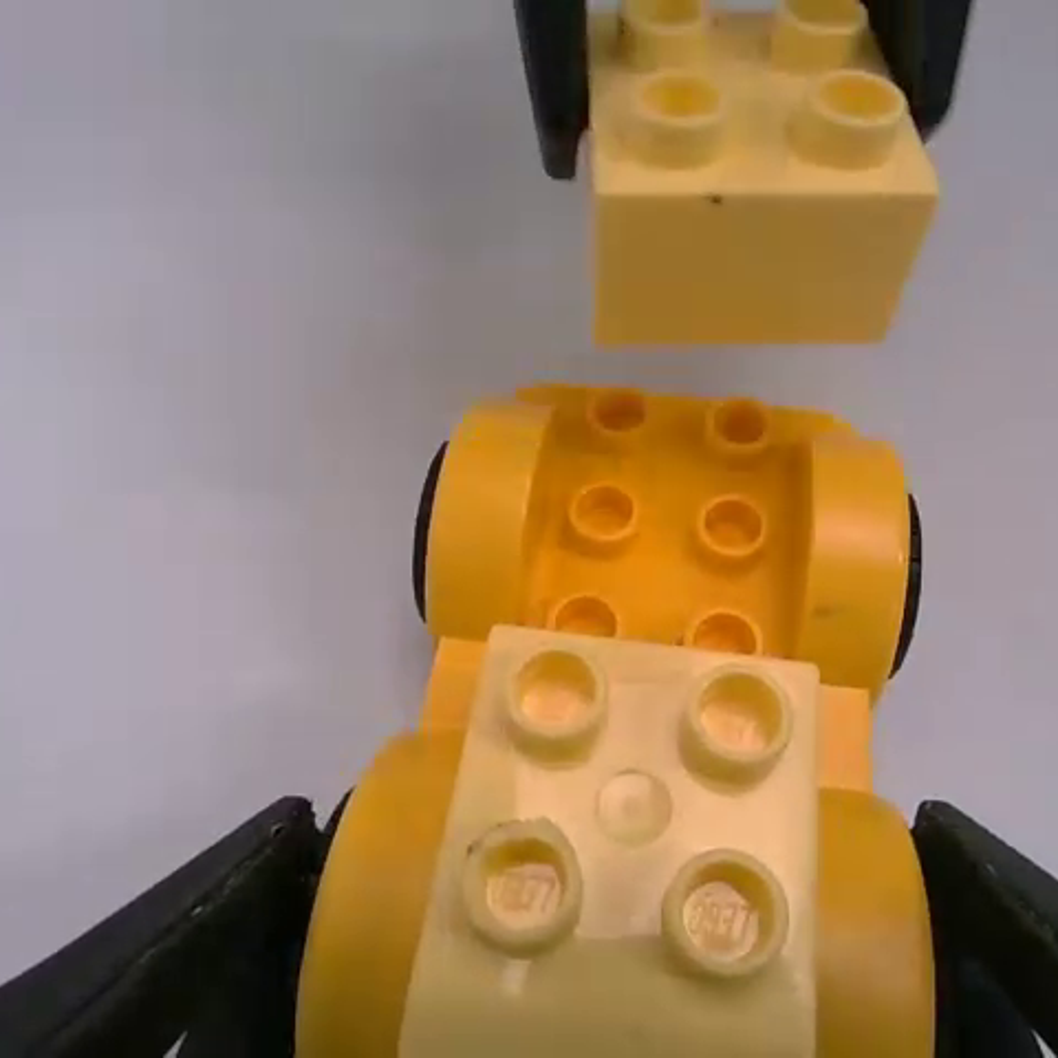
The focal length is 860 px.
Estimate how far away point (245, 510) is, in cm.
13.7
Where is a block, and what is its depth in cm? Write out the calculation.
Pixel: (752, 258)
Endpoints: (592, 173), (934, 170)
Apparent size = √((934 - 592)² + (173 - 170)²) = 342 px
Actual size ≈ 3.2 cm
Distance from the camera = focal length × actual size / apparent size = 860 × 3.2 / 342 = 8.0 cm
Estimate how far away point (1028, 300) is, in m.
0.163
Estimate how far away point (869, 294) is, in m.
0.087
